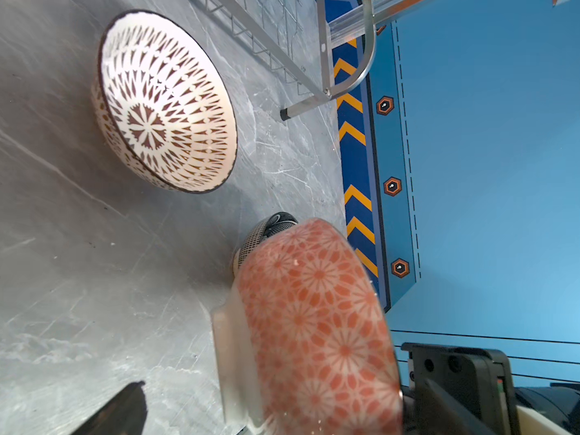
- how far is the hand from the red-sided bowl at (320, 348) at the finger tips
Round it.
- ~2 cm
